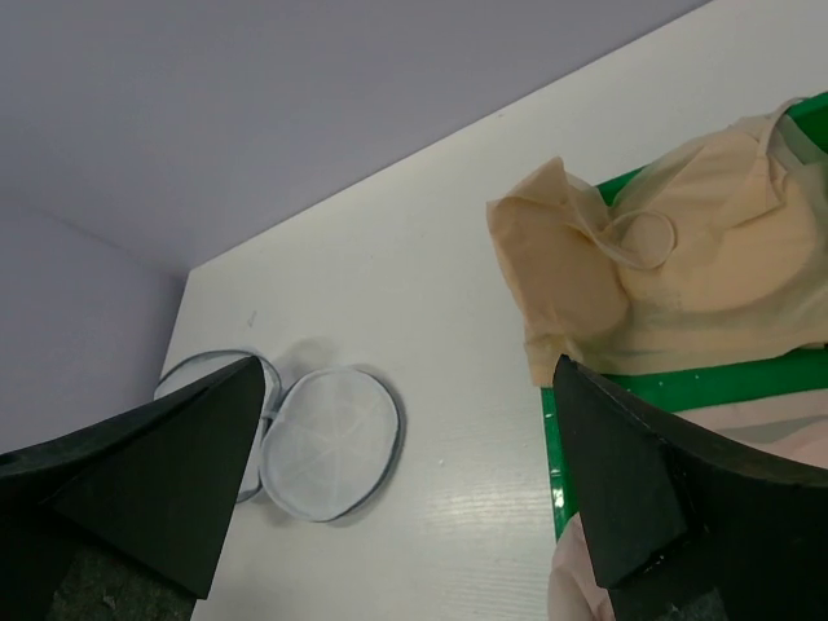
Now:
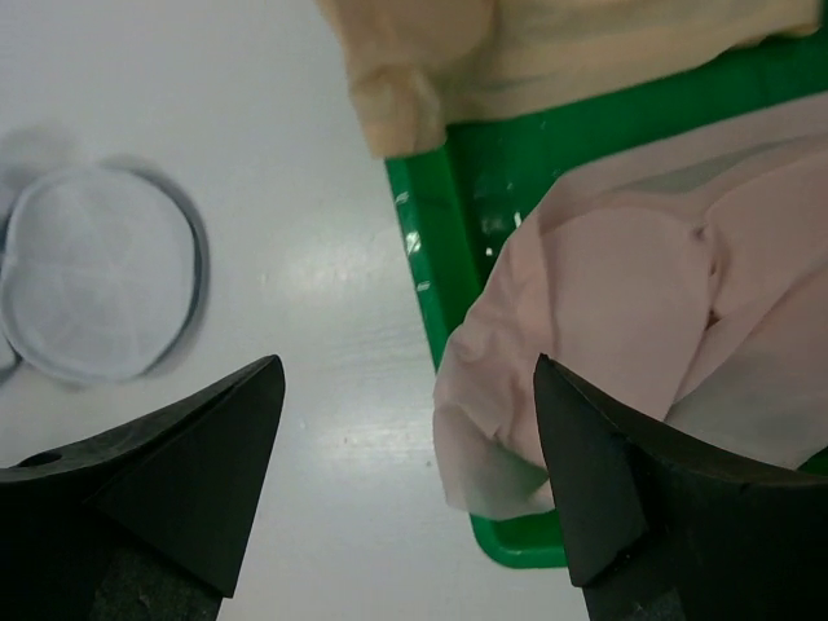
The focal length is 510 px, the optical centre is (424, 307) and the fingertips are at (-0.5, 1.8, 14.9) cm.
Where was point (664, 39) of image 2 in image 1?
[748, 337]
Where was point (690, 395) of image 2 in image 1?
out of view
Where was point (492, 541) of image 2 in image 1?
out of view
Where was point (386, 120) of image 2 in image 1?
[545, 364]
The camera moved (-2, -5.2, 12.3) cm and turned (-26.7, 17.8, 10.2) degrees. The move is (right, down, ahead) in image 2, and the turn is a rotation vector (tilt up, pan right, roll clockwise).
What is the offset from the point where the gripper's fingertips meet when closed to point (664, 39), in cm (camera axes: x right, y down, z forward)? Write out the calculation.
Same point in image 1: (748, 337)
Lens distortion: small
With the camera's turn undone = (748, 337) rotated by (26.7, -17.8, -10.2) degrees = (556, 55)
Parallax in x = 556 - 664 = -108 px
Pixels from centre = 556 - 424 = 132 px
Depth = (focal length · move right - pixels from centre · move ahead) / parallax = (510 · (-2) - 132 · 12.3) / (-108) = (-1020 - 1623.6) / (-108) = -2643.6 / (-108) = 24.5 cm
Right of the camera ≈ 11.6 cm
Down from the camera ≈ -13.1 cm
Offset = (right, down, depth) - fingertips = (11.6, -13.1, 24.5) - (-0.5, 1.8, 14.9) = (12.1, -14.9, 9.6) cm
Between the fingers? no
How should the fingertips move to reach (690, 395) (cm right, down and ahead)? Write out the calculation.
Same point in image 1: out of view, so can't triangulate
Estimated depth ≈ 25.0 cm
Right of the camera ≈ 13.2 cm
Down from the camera ≈ 4.3 cm
Offset = (right, down, depth) - fingertips = (13.2, 4.3, 25.0) - (-0.5, 1.8, 14.9) = (13.7, 2.5, 10.1) cm
Between the fingers? no
